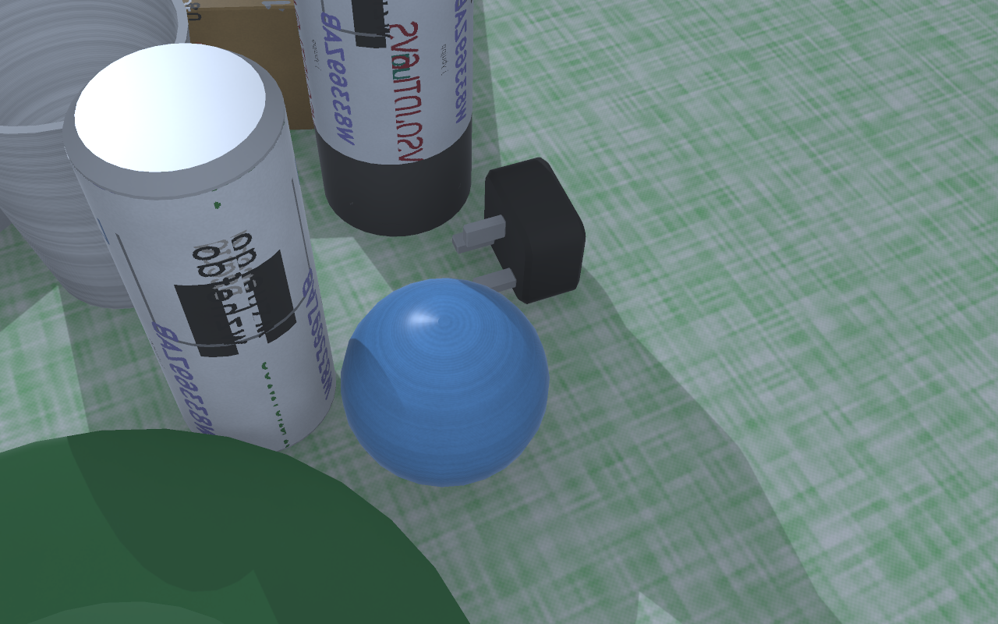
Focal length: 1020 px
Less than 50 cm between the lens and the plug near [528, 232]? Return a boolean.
true
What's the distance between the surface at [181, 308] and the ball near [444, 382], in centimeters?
around 7.4 cm
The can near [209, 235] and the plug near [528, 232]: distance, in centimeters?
around 13.2 cm
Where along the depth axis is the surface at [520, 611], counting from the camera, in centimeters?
around 31.1 cm
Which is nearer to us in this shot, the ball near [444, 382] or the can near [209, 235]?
the can
